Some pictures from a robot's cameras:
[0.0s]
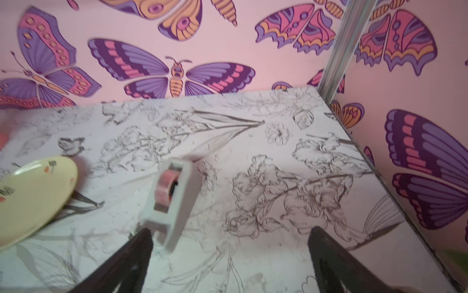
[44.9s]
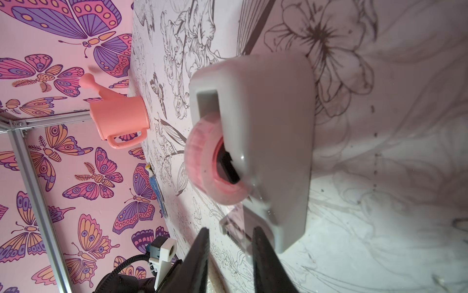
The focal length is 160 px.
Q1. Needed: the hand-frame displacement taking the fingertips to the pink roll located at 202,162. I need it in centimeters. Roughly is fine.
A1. left 1, then up 5, then forward 0

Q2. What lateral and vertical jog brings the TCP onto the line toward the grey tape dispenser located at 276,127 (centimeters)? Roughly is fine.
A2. right 2, then up 6

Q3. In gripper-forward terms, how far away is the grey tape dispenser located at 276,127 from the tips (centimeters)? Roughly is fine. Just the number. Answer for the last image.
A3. 1

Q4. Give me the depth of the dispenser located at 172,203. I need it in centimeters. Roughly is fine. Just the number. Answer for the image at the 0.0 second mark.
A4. 23

